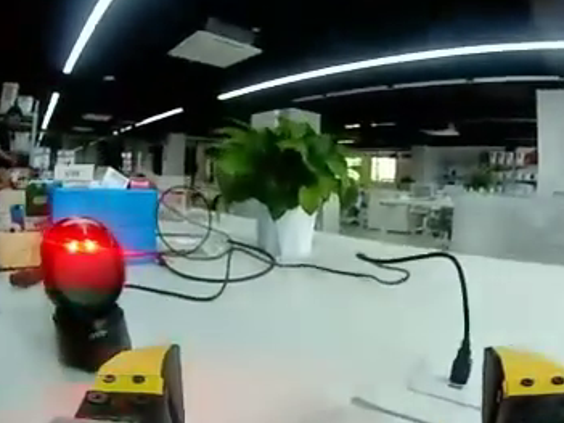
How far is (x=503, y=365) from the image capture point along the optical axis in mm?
79

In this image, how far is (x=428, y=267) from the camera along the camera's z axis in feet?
2.172

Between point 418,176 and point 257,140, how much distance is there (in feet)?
15.354

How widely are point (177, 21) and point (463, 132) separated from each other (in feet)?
14.421

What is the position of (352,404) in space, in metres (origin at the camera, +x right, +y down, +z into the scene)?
(0.050, 0.157, 0.240)

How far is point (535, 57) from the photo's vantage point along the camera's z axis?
9.918 feet

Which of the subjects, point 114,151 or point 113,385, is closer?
point 113,385

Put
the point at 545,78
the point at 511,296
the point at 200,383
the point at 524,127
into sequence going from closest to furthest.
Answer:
1. the point at 200,383
2. the point at 511,296
3. the point at 545,78
4. the point at 524,127

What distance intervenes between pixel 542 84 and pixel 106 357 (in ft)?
17.925

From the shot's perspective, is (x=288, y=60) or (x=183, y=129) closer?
(x=288, y=60)

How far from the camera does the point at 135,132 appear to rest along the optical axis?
226.81 inches

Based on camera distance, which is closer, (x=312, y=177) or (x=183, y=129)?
(x=312, y=177)

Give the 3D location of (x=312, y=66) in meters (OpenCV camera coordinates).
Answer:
(0.369, -1.973, 4.364)

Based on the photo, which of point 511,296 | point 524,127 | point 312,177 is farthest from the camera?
point 524,127

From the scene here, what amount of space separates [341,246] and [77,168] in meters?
0.650

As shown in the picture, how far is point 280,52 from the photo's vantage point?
412.7cm

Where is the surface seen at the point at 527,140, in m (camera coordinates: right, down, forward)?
(3.791, -1.083, 4.229)

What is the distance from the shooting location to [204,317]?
424 millimetres

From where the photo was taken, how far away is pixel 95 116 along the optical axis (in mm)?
5744

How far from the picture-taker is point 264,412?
0.784ft

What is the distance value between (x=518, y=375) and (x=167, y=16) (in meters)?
4.201

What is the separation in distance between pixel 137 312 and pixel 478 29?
3836mm

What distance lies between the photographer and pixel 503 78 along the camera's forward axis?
3.713 metres
